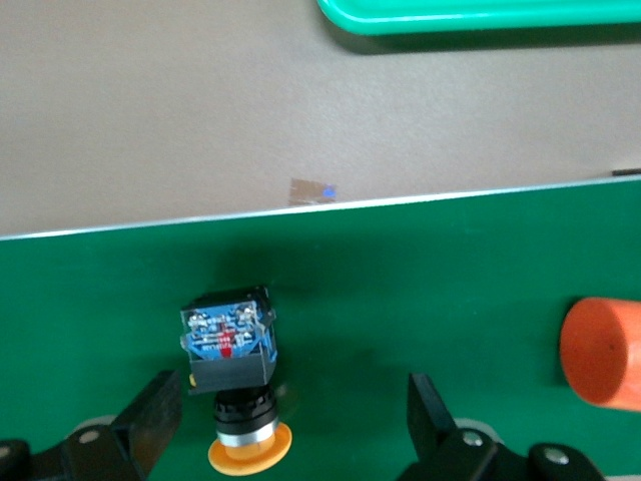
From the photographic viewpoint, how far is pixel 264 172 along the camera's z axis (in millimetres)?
248

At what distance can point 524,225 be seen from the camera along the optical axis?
178 millimetres

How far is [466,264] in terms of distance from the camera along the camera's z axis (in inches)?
7.15

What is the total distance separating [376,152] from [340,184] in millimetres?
30

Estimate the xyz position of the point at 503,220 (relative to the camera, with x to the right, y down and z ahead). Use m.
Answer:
(0.083, -0.010, 0.178)

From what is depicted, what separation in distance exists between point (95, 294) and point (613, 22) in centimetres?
30.5

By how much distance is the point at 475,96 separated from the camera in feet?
0.776

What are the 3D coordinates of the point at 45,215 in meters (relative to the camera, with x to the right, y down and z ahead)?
(-0.186, -0.018, 0.258)

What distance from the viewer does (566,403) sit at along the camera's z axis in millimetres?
189

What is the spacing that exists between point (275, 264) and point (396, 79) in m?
0.139

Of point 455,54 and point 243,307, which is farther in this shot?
point 455,54

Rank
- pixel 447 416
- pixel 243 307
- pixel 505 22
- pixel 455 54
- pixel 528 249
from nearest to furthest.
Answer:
pixel 447 416
pixel 243 307
pixel 528 249
pixel 505 22
pixel 455 54

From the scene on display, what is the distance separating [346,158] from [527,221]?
4.44 inches

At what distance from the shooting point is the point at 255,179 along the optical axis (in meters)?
0.249

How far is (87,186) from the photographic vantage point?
254 mm

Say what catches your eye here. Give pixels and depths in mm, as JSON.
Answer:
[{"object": "yellow-capped button", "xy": [232, 392], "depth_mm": 164}]

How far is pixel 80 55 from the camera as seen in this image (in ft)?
0.794

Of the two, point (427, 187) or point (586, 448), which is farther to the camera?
point (427, 187)
